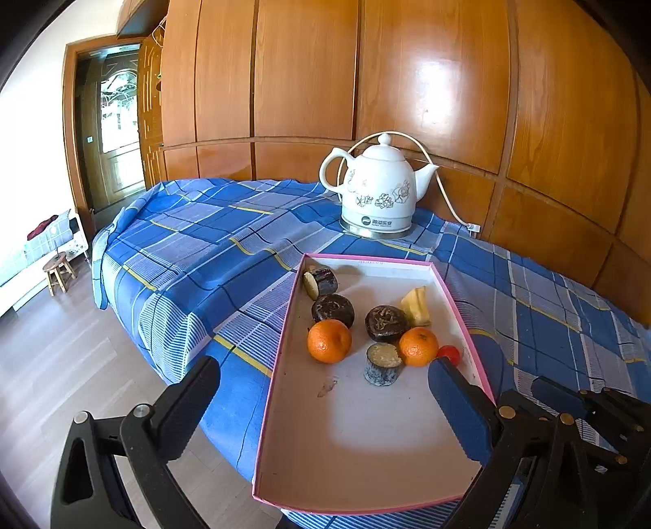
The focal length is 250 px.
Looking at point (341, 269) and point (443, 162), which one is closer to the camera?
point (341, 269)

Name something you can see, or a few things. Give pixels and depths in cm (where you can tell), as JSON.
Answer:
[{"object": "tray", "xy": [366, 448], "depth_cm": 16.5}, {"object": "floor", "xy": [61, 366]}, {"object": "wall panelling", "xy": [305, 69], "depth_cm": 52.0}]

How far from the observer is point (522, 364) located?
0.745ft

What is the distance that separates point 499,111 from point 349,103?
0.381 metres

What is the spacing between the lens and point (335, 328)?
224 mm

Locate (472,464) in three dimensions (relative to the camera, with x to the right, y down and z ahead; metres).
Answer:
(0.125, 0.151, 0.140)

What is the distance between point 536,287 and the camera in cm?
36.3

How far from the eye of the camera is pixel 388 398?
202 mm

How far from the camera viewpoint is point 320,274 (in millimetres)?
296

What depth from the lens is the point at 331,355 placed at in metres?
0.215

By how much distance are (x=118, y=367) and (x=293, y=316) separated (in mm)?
1035

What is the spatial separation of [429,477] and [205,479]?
0.775 m

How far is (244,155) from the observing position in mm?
796

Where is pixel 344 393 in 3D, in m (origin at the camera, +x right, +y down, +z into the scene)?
(0.019, 0.098, 0.207)

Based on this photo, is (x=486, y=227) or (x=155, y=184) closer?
(x=486, y=227)

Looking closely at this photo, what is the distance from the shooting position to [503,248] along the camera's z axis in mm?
478

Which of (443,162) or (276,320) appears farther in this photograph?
(443,162)

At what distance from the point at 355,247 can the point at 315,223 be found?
0.112 metres
